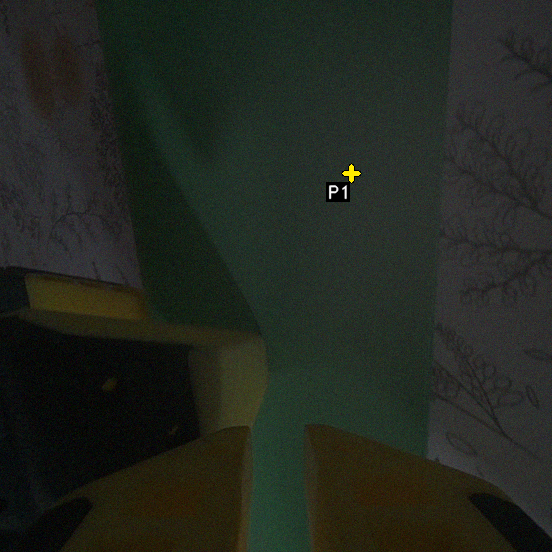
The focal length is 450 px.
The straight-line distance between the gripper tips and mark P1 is 5.9 centimeters.
